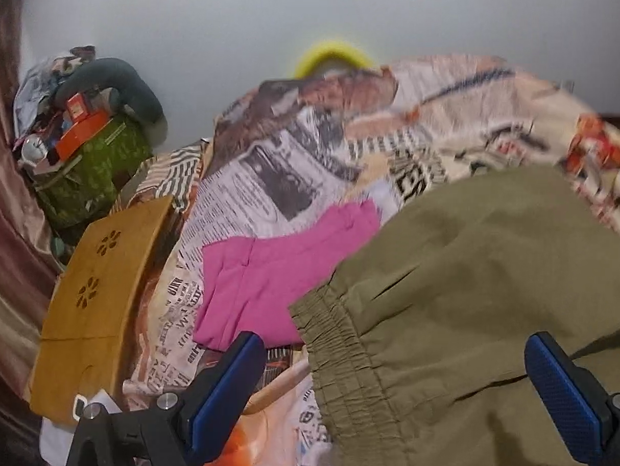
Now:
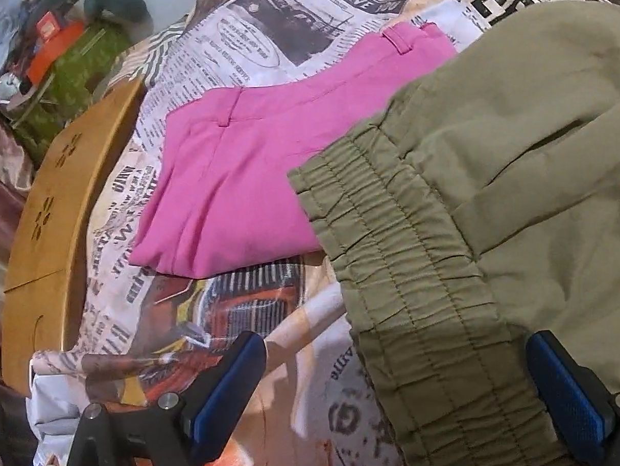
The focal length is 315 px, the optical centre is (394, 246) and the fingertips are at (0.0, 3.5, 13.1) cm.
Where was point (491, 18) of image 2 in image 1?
[405, 195]
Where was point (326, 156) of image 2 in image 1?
[305, 299]
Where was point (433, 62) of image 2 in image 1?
[361, 238]
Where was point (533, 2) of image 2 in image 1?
[426, 185]
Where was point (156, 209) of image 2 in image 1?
[205, 312]
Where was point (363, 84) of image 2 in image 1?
[326, 247]
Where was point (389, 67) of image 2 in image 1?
[340, 237]
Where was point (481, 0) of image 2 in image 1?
[401, 179]
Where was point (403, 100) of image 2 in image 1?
[340, 269]
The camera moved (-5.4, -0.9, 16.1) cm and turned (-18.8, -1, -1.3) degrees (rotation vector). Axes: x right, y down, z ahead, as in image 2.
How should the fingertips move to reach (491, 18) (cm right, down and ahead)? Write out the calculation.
Same point in image 1: (405, 195)
Lens distortion: too large to triangulate
Depth ≈ 19.2 cm
Right of the camera ≈ 7.7 cm
Down from the camera ≈ -17.9 cm
From the fingertips = (right, down, depth) - fingertips = (7.7, -17.9, 19.2) - (0.0, 3.5, 13.1) = (7.7, -21.4, 6.1) cm
If I closed now, would that point be between the fingertips? no
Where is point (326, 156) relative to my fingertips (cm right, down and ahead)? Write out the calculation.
Same point in image 1: (305, 299)
Lens distortion: too large to triangulate
Depth ≈ 14.3 cm
Right of the camera ≈ -3.2 cm
Down from the camera ≈ -4.3 cm
From the fingertips = (right, down, depth) - fingertips = (-3.2, -4.3, 14.3) - (0.0, 3.5, 13.1) = (-3.2, -7.8, 1.2) cm
If I closed now, would that point be between the fingertips? no
